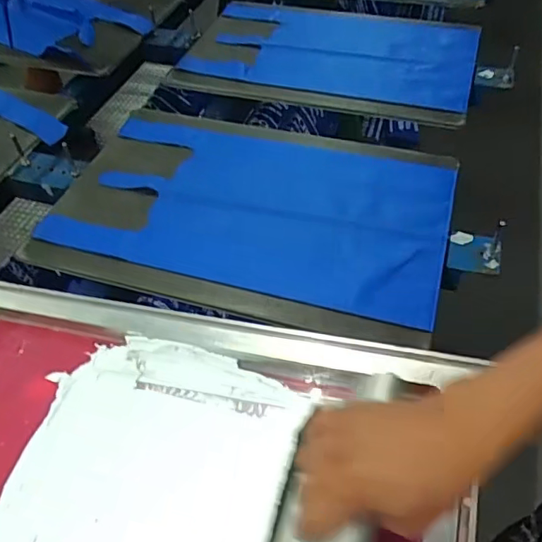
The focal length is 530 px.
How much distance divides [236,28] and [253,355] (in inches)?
34.13

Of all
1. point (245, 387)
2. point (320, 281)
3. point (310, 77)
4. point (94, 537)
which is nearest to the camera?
point (94, 537)

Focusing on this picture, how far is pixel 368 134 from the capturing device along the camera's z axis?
2.15m

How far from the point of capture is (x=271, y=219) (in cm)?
79.1

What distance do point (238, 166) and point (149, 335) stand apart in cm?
37.0

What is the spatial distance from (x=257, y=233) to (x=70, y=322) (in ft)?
0.92

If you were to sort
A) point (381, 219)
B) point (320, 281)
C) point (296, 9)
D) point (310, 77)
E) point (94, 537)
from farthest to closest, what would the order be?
point (296, 9) > point (310, 77) > point (381, 219) > point (320, 281) > point (94, 537)

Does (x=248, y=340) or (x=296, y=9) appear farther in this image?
(x=296, y=9)

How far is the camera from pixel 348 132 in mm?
2132

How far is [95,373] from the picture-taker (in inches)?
23.59

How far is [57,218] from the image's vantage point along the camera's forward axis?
0.79m

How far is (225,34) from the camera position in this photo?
1.16 m

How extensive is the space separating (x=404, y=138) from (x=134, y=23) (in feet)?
4.29

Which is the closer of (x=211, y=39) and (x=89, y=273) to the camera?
(x=89, y=273)

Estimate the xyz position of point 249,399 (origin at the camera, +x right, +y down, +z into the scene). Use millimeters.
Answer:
(-22, 133, 547)

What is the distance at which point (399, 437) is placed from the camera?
13.55 inches

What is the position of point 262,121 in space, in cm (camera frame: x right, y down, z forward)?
(-2.7, -49.0, 173.7)

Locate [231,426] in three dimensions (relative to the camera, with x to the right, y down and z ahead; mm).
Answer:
(-40, 156, 532)

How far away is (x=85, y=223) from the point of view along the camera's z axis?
0.80 meters

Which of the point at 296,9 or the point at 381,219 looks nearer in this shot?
the point at 381,219

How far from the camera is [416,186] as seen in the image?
85.5 cm

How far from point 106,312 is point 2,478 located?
0.652ft

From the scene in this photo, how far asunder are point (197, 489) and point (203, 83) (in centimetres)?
79.5
